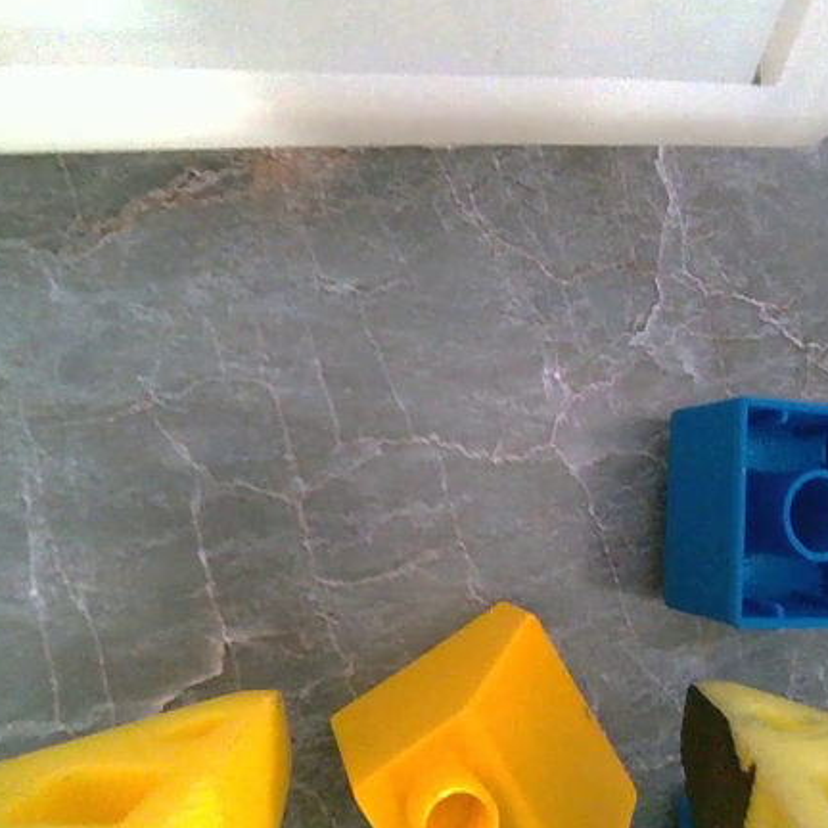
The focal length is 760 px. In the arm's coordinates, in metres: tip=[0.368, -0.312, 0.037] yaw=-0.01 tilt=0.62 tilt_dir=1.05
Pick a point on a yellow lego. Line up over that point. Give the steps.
Yellow lego: pixel (485, 771)
Where the gripper would land: (481, 725)
Error right in the image ≈ -0.002 m
Error up in the image ≈ -0.003 m
Image right, in the arm's axes = (cos(yaw), sin(yaw)) = (cos(-0.01), sin(-0.01)) = (1.000, -0.010)
Image up, in the arm's axes = (-sin(yaw), cos(yaw)) = (0.010, 1.000)
Move = error right * image right + error up * image up = -0.002 * (1.000, -0.010) + (-0.003) * (0.010, 1.000) = (-0.002, -0.003) m
Goal = tip + move = (0.368, -0.312) + (-0.002, -0.003) = (0.366, -0.315) m
Length of the move = sqrt((-0.002)^2 + (-0.003)^2) = 0.004 m
Lined up before moving (within 0.02 m)? 0.004 < 0.02, so yes
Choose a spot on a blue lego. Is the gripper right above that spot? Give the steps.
Blue lego: pixel (798, 516)
Where the gripper would land: (481, 725)
Error right in the image ≈ 0.053 m
Error up in the image ≈ 0.025 m
Image right, in the arm's axes = (cos(yaw), sin(yaw)) = (cos(-0.01), sin(-0.01)) = (1.000, -0.010)
Image up, in the arm's axes = (-sin(yaw), cos(yaw)) = (0.010, 1.000)
Move = error right * image right + error up * image up = 0.053 * (1.000, -0.010) + 0.025 * (0.010, 1.000) = (0.053, 0.024) m
Goal = tip + move = (0.368, -0.312) + (0.053, 0.024) = (0.421, -0.288) m
Length of the move = sqrt(0.053^2 + 0.024^2) = 0.058 m
Lined up (within 0.02 m)? 0.058 >= 0.02, so no
